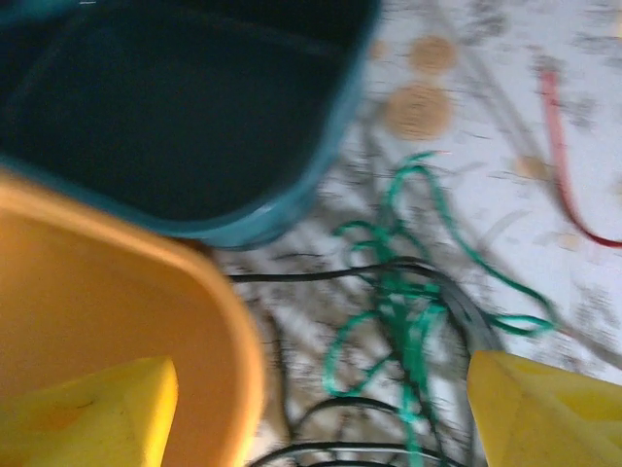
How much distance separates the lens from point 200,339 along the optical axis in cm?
18.5

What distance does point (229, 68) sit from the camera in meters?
0.237

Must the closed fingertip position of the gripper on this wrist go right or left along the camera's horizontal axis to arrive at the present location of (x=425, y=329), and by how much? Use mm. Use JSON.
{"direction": "right", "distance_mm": 49}

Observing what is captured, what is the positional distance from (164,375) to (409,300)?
0.119 m

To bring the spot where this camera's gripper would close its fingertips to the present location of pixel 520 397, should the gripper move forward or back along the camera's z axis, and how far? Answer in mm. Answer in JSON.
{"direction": "back", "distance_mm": 23}

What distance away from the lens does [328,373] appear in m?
0.175

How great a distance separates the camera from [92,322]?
19.6 cm

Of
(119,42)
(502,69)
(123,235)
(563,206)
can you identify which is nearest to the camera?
(123,235)

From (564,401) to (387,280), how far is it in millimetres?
112

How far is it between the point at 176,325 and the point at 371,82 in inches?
6.84

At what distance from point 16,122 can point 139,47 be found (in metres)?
0.093

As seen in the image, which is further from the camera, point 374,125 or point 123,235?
point 374,125

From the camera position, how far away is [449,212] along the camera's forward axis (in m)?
0.191

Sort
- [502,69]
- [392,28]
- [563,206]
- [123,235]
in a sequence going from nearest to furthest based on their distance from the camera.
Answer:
[123,235] < [563,206] < [502,69] < [392,28]

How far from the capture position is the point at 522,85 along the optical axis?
20.9 cm

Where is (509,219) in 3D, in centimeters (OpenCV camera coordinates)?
(9.6, -0.7, 18.6)

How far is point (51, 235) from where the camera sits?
0.212 meters

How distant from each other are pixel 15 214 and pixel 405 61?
0.805 feet

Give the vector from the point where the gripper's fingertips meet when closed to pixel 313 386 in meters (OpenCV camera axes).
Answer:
(-0.002, 0.036, 0.080)

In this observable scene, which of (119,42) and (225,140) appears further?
(119,42)

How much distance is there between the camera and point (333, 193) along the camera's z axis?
204 millimetres

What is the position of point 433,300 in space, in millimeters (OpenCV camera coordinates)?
(55, 30, 173)

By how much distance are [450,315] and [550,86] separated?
14.0 cm

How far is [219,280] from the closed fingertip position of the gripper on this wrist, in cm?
5.1

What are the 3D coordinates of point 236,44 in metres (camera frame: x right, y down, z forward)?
(-0.050, -0.122, 0.243)

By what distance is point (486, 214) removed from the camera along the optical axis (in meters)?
0.188

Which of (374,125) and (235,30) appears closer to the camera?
(374,125)
